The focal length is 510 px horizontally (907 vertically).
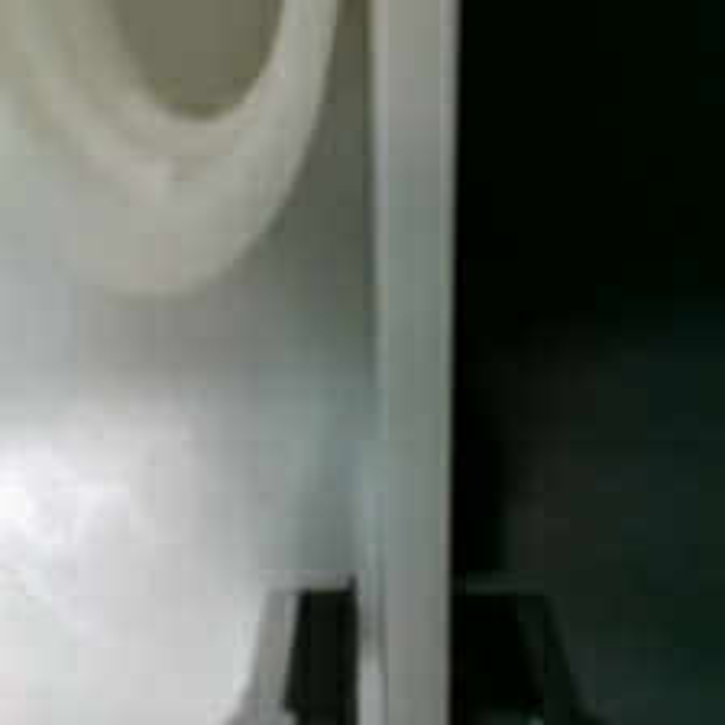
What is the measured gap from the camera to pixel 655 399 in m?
0.090

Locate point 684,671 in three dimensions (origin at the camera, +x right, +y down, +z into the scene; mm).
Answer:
(65, 36, 104)

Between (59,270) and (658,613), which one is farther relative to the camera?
(658,613)

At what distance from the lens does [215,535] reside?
0.302 feet

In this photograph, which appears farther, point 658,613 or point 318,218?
point 658,613

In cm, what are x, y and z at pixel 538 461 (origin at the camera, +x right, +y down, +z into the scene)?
(3.1, 1.1, 9.2)

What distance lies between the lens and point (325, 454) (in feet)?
0.293

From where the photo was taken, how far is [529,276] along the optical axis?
0.276ft

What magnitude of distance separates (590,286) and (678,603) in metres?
0.044

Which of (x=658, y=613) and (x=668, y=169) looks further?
(x=658, y=613)

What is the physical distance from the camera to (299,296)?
3.25 inches

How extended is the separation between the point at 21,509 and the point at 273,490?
44mm

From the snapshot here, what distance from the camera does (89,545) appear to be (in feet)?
0.301

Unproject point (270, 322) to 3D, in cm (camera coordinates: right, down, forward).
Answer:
(-1.6, -0.3, 8.3)

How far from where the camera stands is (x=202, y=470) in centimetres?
8.9

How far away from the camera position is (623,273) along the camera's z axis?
3.31 inches

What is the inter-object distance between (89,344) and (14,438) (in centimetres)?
1.7

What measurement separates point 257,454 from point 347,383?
1.7 centimetres

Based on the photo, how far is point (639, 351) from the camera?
0.287ft

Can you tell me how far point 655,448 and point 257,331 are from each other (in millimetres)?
71
